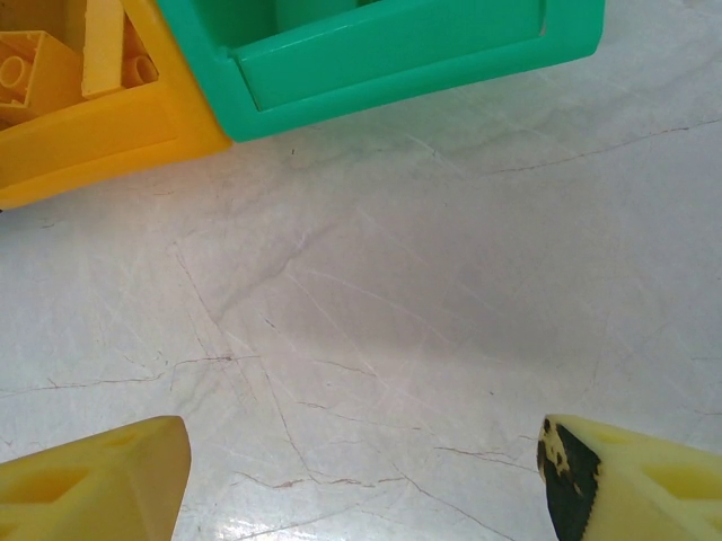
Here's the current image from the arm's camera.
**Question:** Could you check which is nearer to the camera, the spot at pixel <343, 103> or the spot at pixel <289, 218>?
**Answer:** The spot at pixel <343, 103>.

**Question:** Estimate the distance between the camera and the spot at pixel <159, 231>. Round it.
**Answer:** Approximately 20 cm.

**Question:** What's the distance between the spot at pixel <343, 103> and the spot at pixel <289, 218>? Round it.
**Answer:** Approximately 6 cm.

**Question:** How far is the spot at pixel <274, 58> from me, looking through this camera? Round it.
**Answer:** Approximately 14 cm.

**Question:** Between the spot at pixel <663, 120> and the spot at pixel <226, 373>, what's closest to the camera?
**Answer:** The spot at pixel <663, 120>.

